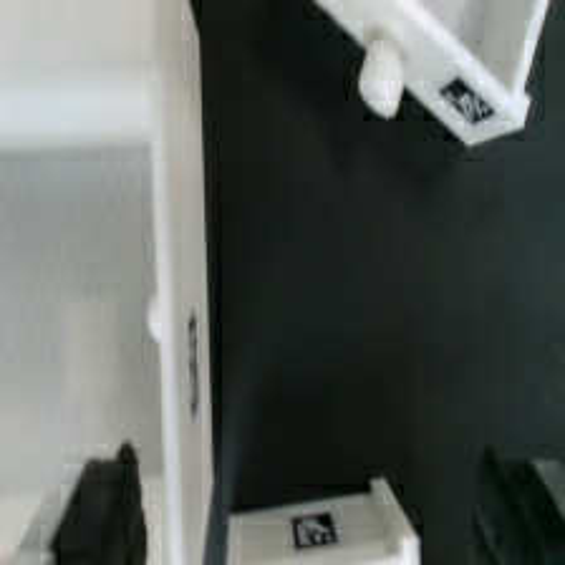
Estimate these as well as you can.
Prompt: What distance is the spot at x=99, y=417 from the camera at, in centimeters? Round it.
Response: Close to 20 centimeters.

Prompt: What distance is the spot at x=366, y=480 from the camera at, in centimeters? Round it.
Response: Close to 21 centimeters.

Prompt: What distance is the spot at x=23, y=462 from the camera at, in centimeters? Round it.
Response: Close to 20 centimeters.

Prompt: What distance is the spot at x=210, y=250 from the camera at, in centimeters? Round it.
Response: Close to 20 centimeters.

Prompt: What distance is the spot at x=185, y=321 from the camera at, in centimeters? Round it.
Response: Close to 13 centimeters.

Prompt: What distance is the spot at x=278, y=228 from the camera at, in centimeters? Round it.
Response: Close to 21 centimeters.

